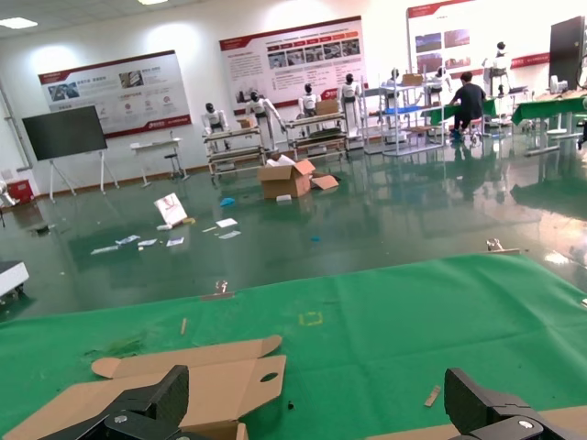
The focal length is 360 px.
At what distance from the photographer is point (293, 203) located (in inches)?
173.79

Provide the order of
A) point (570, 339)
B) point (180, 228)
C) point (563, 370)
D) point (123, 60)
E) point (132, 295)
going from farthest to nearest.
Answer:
point (123, 60), point (180, 228), point (132, 295), point (570, 339), point (563, 370)

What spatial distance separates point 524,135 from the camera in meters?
5.730

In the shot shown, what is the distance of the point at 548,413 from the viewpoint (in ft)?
1.231

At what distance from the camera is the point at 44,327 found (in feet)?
2.458

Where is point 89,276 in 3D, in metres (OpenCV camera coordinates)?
(-1.803, 0.474, 3.121)

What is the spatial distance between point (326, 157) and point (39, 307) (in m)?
5.168

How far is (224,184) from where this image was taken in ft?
19.457

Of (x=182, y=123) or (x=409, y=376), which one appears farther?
(x=182, y=123)

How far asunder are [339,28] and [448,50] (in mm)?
1836

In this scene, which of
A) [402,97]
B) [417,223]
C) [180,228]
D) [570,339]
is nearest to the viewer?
[570,339]

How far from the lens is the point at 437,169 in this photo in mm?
4984

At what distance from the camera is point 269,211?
13.909 feet

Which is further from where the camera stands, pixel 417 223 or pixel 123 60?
pixel 123 60

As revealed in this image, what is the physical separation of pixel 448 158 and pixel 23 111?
680.4 cm

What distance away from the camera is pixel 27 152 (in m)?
5.942

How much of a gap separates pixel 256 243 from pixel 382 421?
2.959 m

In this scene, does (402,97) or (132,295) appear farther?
(402,97)

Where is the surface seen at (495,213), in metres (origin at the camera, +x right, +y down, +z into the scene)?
(1.792, -0.082, 3.196)

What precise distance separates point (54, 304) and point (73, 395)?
2.668m

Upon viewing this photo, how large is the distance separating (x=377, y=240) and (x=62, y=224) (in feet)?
14.676

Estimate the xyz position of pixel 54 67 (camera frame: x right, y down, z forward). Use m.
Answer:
(-3.797, -2.444, 5.598)

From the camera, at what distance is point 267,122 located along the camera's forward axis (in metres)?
6.840
